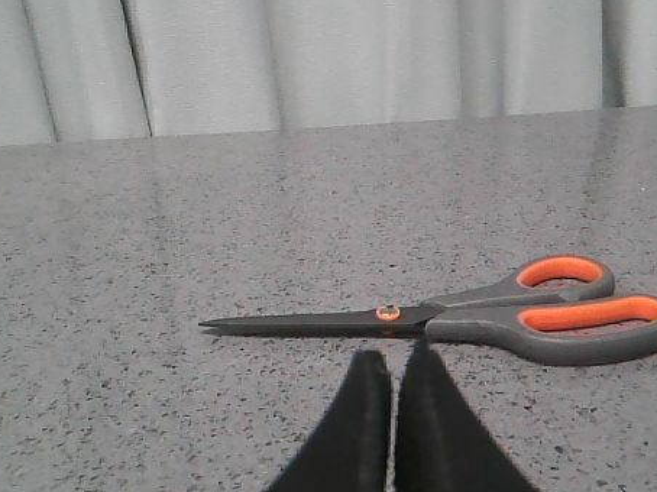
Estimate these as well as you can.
By how much should the gripper move forward to bring its tips level with the scissors at 550,313 (cm)?
Answer:
17
quick check: the scissors at 550,313 left or right of the tool tip
Answer:
right
